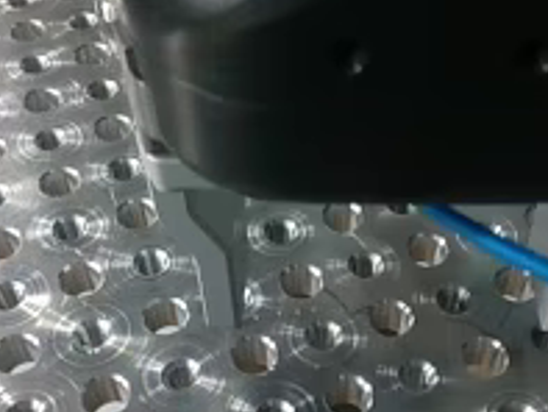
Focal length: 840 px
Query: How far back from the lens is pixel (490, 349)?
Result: 16.3 centimetres
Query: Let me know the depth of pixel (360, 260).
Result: 17.8 centimetres
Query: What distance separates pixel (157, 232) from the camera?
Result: 18.4 centimetres
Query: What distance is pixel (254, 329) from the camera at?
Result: 16.6 centimetres
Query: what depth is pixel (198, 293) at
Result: 17.2 centimetres
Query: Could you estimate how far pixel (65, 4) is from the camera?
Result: 23.8 centimetres
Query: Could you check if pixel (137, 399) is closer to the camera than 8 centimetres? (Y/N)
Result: N
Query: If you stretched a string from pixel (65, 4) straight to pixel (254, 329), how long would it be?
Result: 11.8 centimetres
